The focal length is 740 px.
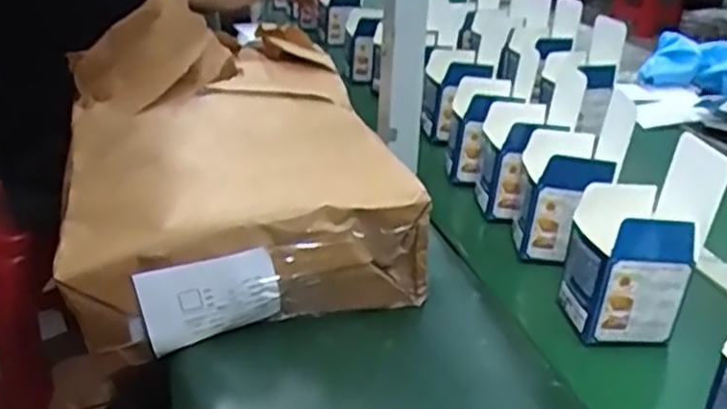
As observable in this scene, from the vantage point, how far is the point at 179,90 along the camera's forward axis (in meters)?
0.854

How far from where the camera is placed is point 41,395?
1.429 meters

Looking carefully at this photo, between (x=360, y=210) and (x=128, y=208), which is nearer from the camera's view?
(x=360, y=210)

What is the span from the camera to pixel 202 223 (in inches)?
24.63

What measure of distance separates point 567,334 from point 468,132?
284 millimetres

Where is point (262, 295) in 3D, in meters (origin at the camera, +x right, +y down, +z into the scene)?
(-0.087, 0.078, 0.640)

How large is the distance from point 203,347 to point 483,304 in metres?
0.265

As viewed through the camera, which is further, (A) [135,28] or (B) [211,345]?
(A) [135,28]

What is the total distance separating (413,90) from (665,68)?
61.7 cm

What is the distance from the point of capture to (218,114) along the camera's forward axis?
0.847 meters

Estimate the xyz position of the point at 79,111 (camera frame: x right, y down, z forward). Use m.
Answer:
(-0.342, -0.111, 0.900)

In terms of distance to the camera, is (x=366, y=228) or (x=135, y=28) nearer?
(x=366, y=228)

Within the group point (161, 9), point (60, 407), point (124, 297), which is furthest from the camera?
point (60, 407)

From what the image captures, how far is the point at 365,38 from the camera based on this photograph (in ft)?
4.052

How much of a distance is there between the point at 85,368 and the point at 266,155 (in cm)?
76.9

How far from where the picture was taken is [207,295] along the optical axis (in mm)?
622

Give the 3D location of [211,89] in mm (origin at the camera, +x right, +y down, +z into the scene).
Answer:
(-181, -137, 891)

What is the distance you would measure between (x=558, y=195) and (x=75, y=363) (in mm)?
969

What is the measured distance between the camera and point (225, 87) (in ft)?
2.938

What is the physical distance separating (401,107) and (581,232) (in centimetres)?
26.7

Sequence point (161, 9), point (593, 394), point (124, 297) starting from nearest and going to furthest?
point (124, 297) → point (593, 394) → point (161, 9)

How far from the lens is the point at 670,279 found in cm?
63.5

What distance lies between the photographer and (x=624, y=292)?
0.637 metres
